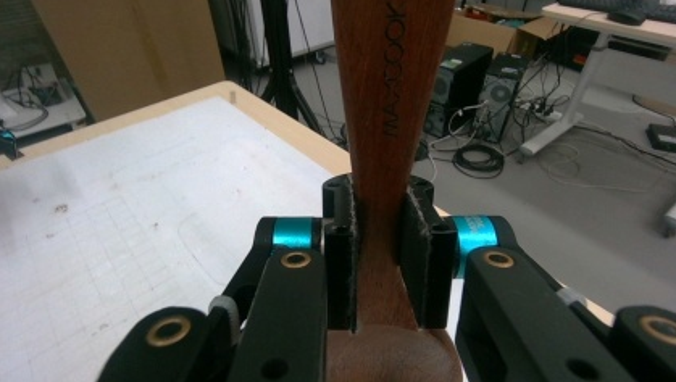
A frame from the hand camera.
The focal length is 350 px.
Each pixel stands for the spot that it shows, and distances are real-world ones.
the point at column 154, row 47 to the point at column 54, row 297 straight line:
68.6 in
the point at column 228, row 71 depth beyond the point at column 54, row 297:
76.8 in
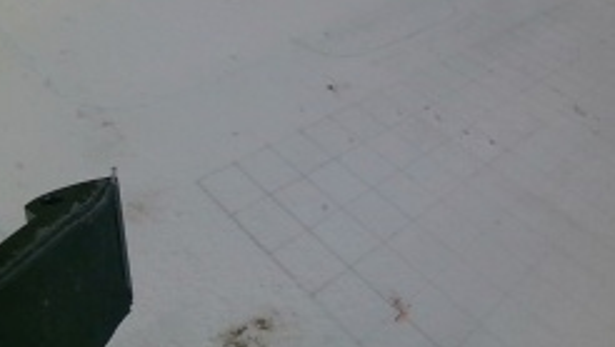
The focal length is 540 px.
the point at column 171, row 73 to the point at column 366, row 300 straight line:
6.4 in
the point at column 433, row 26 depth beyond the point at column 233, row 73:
3.0 in
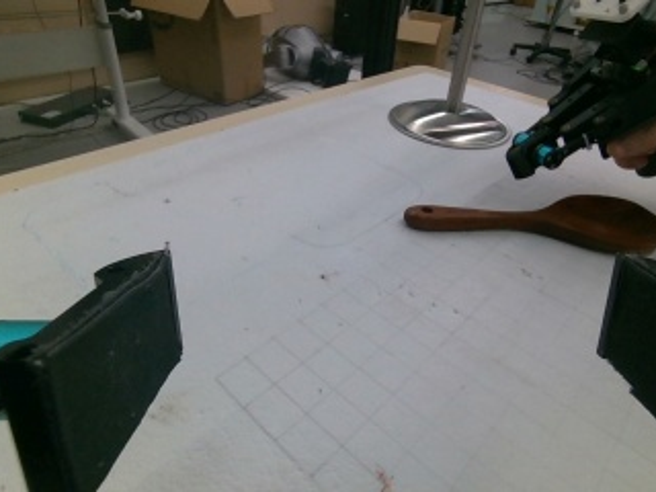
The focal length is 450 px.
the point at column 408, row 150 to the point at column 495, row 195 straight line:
4.5 in
